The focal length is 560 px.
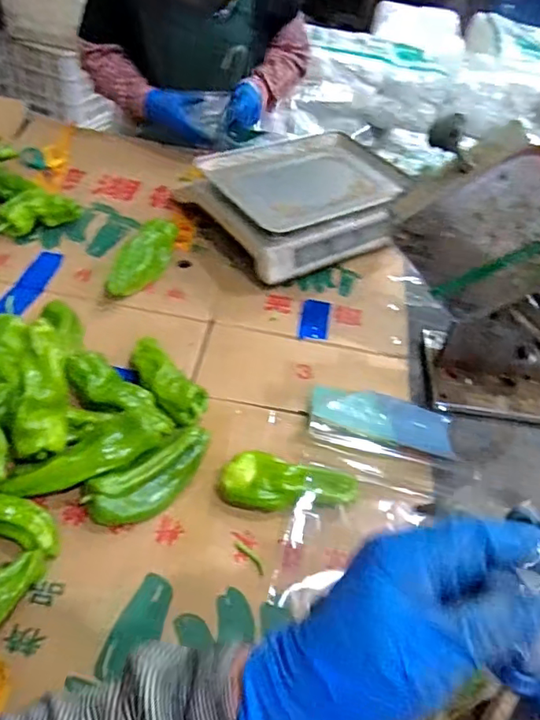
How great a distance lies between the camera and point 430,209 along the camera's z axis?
58.9cm

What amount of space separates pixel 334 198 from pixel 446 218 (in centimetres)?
36.7

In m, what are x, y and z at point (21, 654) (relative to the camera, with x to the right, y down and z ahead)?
(-0.218, 0.258, 0.490)

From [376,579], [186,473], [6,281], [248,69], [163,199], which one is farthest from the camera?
[248,69]

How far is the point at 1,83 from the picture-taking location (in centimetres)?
231.5

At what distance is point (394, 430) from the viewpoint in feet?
2.333

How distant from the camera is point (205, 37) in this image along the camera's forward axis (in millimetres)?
1067

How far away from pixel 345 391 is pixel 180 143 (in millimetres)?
739

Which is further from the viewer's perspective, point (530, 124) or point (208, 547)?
point (530, 124)

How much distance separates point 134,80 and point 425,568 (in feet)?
3.615

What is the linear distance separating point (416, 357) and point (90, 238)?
0.560 meters

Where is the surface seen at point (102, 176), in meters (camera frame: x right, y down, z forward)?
(-0.321, -0.351, 1.073)

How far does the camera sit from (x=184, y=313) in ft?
2.734

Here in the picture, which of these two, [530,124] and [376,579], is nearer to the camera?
[376,579]

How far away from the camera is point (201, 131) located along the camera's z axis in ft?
3.788

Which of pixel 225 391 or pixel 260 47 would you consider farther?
pixel 260 47

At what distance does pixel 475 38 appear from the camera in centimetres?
226.1

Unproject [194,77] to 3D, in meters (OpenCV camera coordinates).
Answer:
(-0.149, -0.558, 1.106)

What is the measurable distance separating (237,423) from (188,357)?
0.128m

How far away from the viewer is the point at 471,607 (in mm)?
216

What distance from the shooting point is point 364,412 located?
72.0 centimetres

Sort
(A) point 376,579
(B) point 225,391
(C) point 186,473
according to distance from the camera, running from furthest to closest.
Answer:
(B) point 225,391 > (C) point 186,473 > (A) point 376,579

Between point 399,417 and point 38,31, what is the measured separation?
2175 mm
